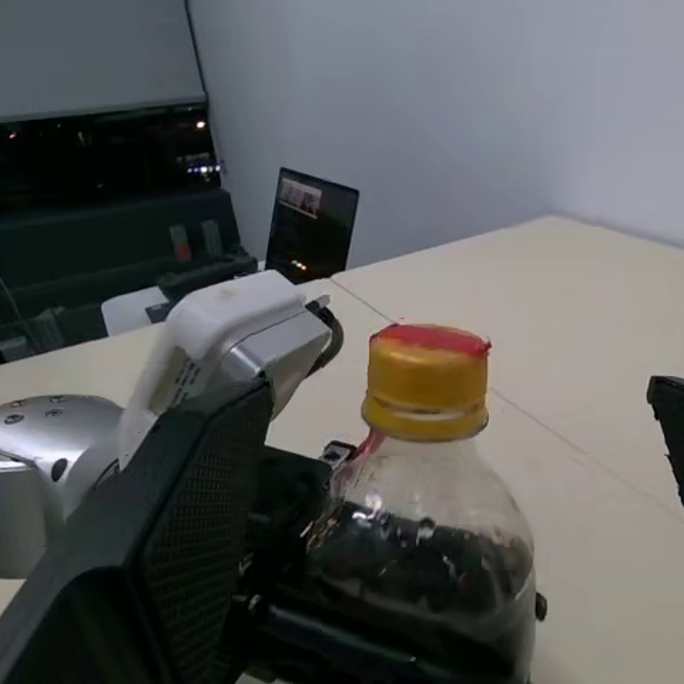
<question>With fingers that open to 1 cm, is the cap near (426,379) too wide for the gripper to close around it? Return a boolean.</question>
<answer>true</answer>
<question>On screen, must the dark drink move down or up to reach the cap near (426,379)?</question>
<answer>up</answer>
